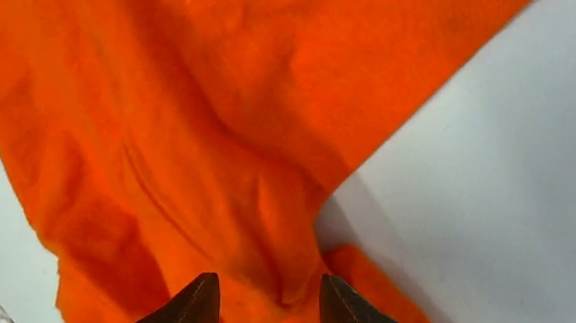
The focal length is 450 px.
The orange cloth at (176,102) appears at a camera distance of 6.6in.
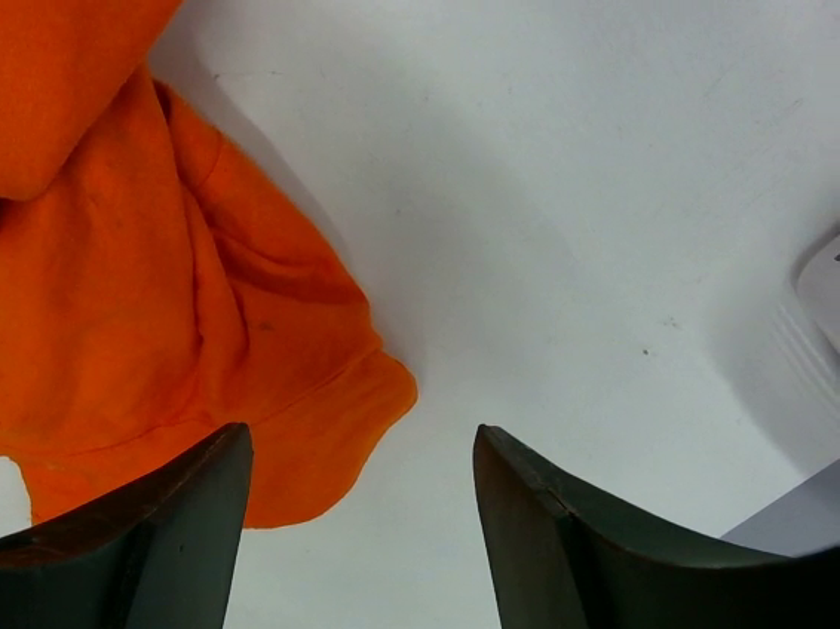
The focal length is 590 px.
The orange fabric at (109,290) appears at a camera distance of 6.4in.
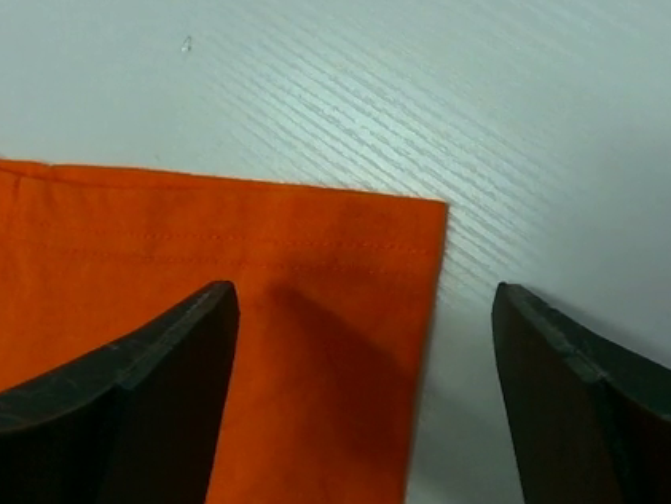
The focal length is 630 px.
The orange cloth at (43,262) appears at a camera distance of 7.4in.
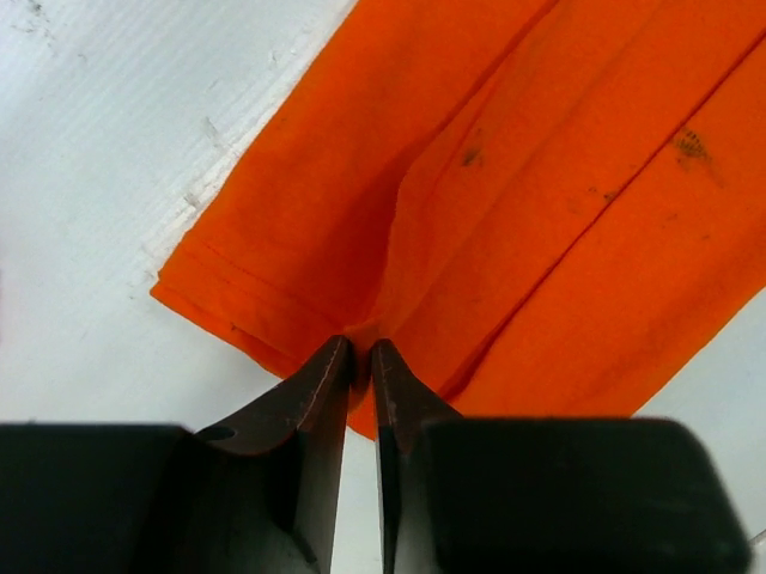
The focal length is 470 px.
The orange cloth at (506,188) appears at a camera distance of 7.5in.
